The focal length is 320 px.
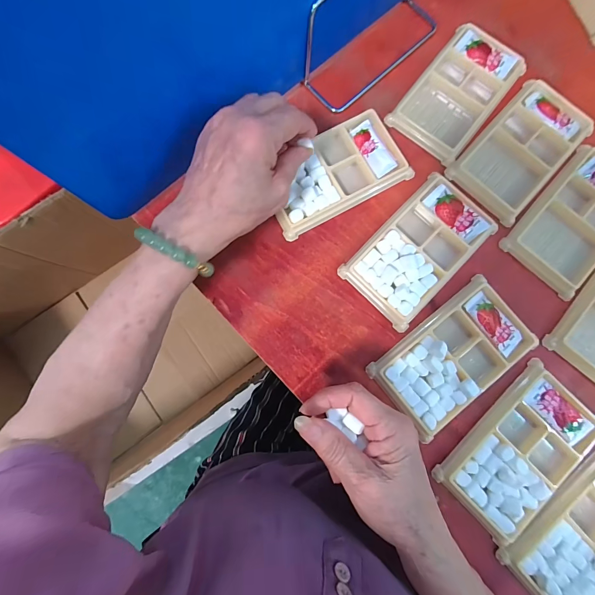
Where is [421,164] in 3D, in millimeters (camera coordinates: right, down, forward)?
(120, -129, 306)

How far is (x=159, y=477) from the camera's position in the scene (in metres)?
0.892

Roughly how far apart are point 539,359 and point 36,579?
0.377 m

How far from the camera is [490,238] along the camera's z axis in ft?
0.978

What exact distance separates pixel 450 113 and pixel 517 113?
2.55 inches

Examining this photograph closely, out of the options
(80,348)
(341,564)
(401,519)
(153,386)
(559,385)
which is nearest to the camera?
(401,519)

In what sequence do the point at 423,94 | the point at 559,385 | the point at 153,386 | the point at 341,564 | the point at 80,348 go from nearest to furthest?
the point at 80,348 → the point at 341,564 → the point at 559,385 → the point at 423,94 → the point at 153,386

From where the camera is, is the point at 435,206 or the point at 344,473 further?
the point at 435,206

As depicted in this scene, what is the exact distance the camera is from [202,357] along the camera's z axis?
25.07 inches

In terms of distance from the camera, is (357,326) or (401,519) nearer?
(401,519)

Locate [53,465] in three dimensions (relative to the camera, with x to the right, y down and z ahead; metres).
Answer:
(-0.151, 0.104, 0.195)

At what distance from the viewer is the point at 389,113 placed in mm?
313

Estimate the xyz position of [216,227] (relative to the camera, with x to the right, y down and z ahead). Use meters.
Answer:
(-0.055, -0.048, 0.216)

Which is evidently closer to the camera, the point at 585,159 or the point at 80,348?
the point at 80,348

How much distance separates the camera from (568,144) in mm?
299

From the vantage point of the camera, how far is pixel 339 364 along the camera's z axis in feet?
0.918

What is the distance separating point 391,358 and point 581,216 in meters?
0.226

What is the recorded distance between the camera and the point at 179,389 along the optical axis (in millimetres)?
631

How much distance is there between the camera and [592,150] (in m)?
0.297

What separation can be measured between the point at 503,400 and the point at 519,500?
7.7cm

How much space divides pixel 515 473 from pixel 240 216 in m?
0.300

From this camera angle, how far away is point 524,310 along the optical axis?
0.291 m

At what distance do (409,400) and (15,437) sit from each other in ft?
0.950
